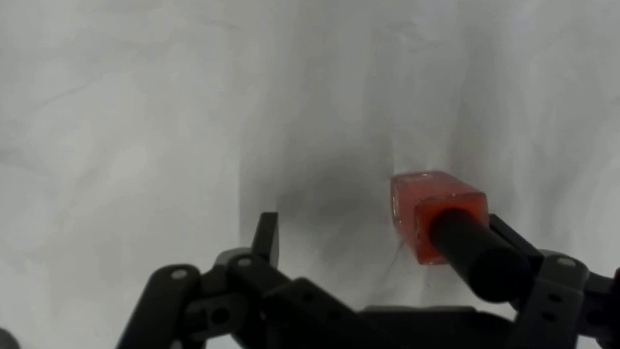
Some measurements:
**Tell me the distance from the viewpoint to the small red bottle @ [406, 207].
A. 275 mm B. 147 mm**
B

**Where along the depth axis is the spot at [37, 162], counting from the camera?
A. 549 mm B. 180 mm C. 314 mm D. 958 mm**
B

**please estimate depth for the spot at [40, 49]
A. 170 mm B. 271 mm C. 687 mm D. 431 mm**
A

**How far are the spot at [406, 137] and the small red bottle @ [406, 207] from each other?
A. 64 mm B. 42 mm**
B

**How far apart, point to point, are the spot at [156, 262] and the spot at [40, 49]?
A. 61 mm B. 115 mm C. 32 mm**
B

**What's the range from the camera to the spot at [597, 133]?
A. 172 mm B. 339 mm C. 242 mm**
A

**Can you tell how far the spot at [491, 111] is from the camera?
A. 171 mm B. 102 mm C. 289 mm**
A

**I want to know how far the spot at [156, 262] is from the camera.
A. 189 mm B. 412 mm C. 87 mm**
A

